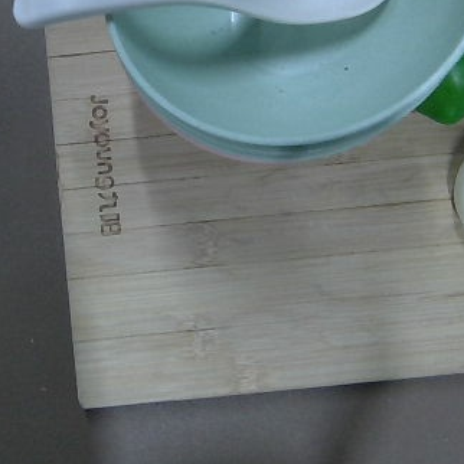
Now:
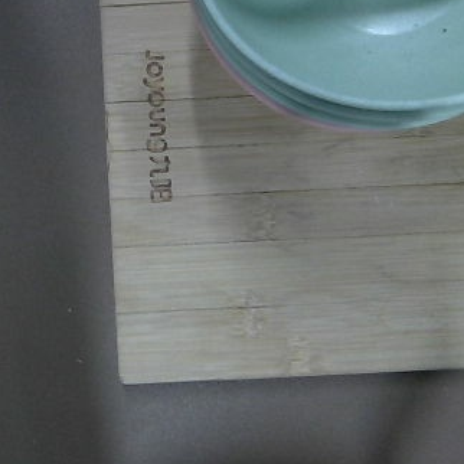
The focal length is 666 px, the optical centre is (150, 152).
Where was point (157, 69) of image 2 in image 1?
[102, 112]
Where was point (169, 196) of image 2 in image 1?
[118, 229]
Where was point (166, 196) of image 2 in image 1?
[115, 229]
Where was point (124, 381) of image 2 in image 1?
[84, 405]
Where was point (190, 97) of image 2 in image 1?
[134, 136]
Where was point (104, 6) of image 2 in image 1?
[51, 56]
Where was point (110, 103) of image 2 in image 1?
[60, 145]
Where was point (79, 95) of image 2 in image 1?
[33, 139]
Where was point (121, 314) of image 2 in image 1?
[79, 342]
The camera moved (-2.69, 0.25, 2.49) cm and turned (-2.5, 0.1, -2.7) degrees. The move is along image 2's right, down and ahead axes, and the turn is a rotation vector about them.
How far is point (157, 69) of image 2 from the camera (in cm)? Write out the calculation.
Same point in image 1: (102, 112)
Lens distortion: small
Without the rotation = (102, 112) rotated by (2.5, -0.1, 2.7) degrees = (103, 80)
Disparity in x = 103 − 157 = -54 px
Pixels from centre = 103 − 150 = -47 px
Depth = (focal length × move right − pixels from centre × move ahead) / disparity = (666 × (-2.69) − (-47) × 2.49) / (-54) = (-1791.54 − (-117.03)) / (-54) = -1674.51 / (-54) = 31.0 cm
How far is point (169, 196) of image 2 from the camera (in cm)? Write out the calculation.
Same point in image 1: (118, 229)
Lens distortion: small
Without the rotation = (118, 229) rotated by (2.5, -0.1, 2.7) degrees = (114, 198)
Disparity in x = 114 − 169 = -55 px
Pixels from centre = 114 − 150 = -36 px
Depth = (focal length × move right − pixels from centre × move ahead) / disparity = (666 × (-2.69) − (-36) × 2.49) / (-55) = (-1791.54 − (-89.64)) / (-55) = -1701.9 / (-55) = 30.9 cm
